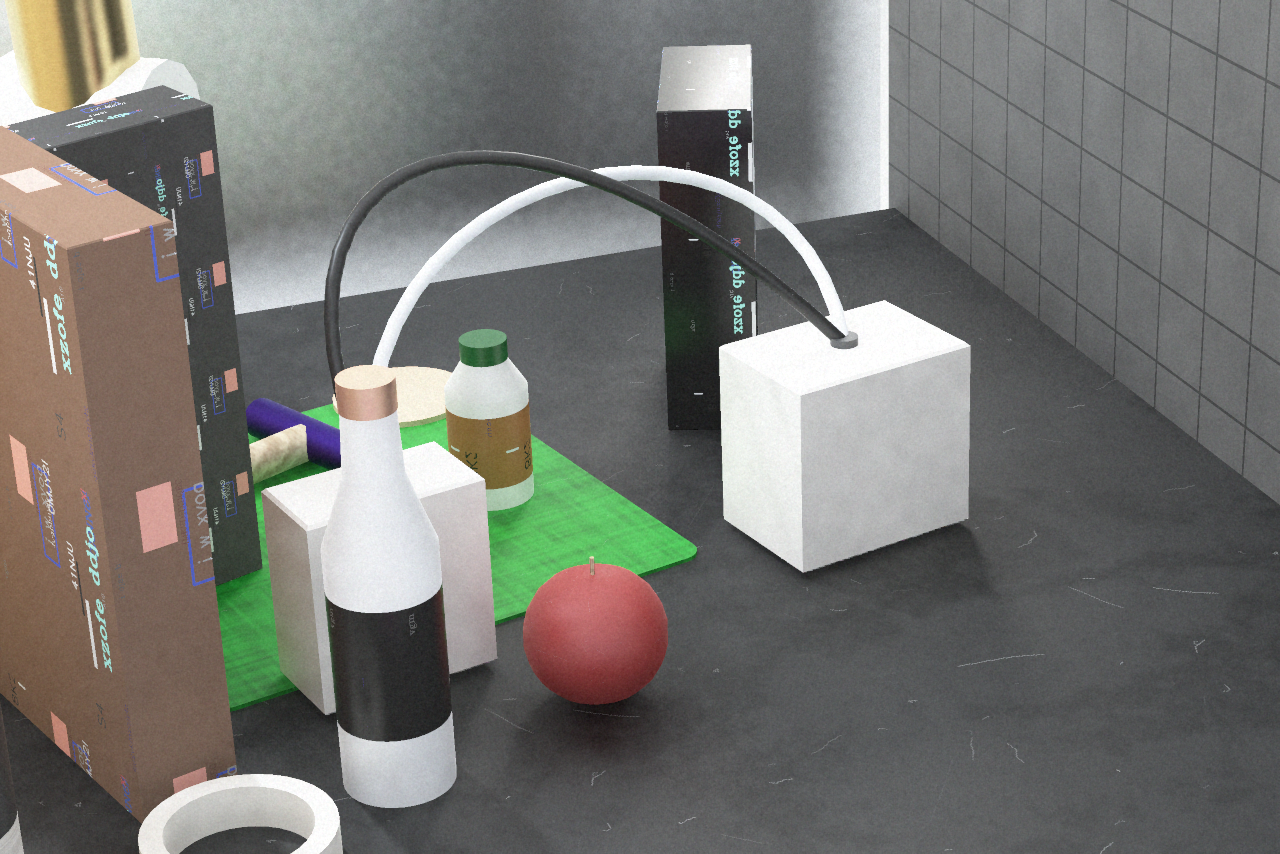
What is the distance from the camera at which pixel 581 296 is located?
6.742 ft

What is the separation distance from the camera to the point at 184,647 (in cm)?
139.5

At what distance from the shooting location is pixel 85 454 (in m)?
1.337

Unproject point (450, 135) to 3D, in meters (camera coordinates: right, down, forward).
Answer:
(-0.147, -0.226, 2.129)

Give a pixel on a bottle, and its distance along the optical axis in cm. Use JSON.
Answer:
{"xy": [385, 609], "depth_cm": 137.5}

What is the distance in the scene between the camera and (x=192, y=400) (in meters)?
1.351

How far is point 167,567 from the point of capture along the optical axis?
4.506 feet

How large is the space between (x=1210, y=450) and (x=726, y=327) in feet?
1.059

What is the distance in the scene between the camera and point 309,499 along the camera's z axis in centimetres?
148.7

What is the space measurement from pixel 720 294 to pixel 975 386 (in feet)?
0.678

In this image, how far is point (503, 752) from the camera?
1.470 m

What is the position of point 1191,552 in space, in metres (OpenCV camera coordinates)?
(0.331, 0.075, 1.647)

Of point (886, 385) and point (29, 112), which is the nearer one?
point (886, 385)

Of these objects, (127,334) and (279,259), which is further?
(279,259)

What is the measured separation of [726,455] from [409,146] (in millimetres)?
552

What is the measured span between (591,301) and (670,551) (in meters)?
0.416

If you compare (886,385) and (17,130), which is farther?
(886,385)

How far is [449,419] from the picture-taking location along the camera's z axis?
171.7 centimetres
